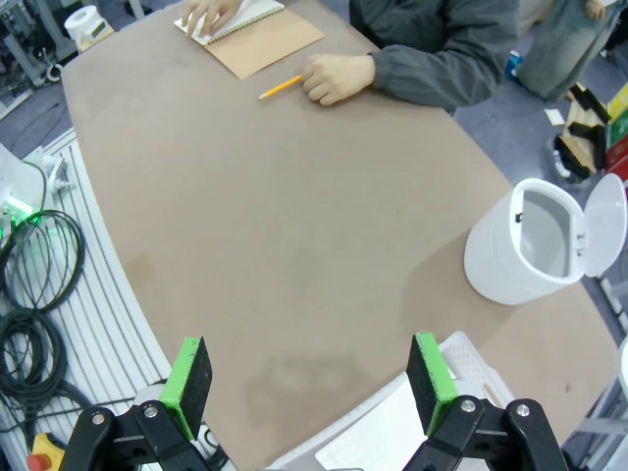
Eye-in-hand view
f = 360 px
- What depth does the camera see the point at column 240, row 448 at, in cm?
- The point at column 240, row 448 appears at a camera distance of 40.3 centimetres.
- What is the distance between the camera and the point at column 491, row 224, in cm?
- The camera sees the point at column 491, row 224 at a depth of 41.2 centimetres.
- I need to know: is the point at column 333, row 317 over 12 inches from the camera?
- Yep
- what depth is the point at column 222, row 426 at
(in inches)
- The depth of the point at column 222, row 426 is 16.2 inches.
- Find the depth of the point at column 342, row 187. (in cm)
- The camera sees the point at column 342, row 187 at a depth of 52.6 centimetres.
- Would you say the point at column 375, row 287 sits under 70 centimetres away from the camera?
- Yep
